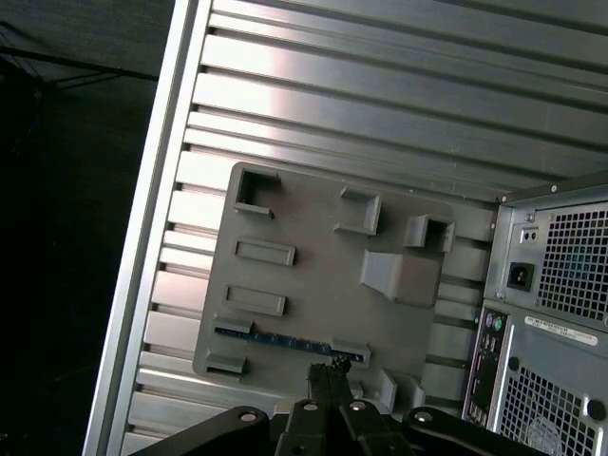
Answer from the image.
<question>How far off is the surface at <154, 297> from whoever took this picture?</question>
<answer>around 365 millimetres</answer>
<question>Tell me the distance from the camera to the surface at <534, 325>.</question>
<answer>around 277 millimetres</answer>
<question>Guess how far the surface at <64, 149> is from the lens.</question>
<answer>around 1197 millimetres</answer>
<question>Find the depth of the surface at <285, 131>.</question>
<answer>around 370 millimetres</answer>
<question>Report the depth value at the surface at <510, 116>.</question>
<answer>around 374 millimetres</answer>
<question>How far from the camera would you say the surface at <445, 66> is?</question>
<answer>around 374 millimetres</answer>
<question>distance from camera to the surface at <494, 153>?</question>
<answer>around 373 millimetres</answer>
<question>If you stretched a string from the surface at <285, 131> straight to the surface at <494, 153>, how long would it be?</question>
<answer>around 209 millimetres</answer>
